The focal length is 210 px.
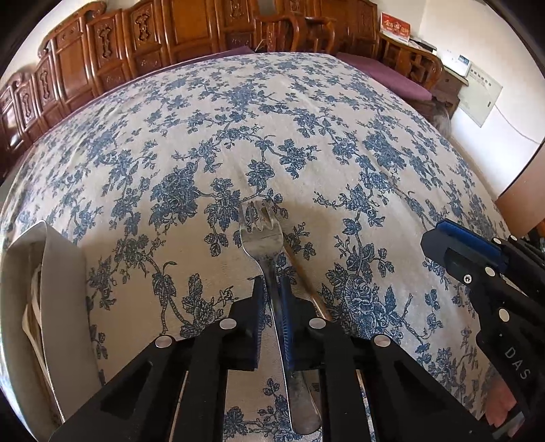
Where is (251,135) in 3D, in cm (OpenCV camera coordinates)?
(-2.3, -10.5, 21.0)

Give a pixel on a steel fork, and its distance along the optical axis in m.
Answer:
(262, 231), 0.147 m

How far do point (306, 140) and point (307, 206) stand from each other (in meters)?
0.088

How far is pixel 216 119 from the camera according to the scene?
0.741ft

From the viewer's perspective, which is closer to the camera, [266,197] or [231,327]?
[231,327]

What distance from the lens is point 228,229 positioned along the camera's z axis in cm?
15.5

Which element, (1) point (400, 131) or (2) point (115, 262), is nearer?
(2) point (115, 262)

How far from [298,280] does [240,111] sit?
0.218 meters

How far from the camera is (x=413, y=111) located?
28.6cm

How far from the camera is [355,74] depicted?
0.358 metres

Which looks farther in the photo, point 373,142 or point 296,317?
point 373,142

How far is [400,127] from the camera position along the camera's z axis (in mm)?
245

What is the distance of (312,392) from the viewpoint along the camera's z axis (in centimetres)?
10.1

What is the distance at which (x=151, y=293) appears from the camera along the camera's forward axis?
0.420ft

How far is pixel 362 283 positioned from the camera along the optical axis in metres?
0.136

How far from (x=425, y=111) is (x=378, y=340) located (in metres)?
1.195

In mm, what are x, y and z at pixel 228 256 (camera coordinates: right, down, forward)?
(-31, 18, 144)

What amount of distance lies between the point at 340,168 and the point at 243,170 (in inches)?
3.66
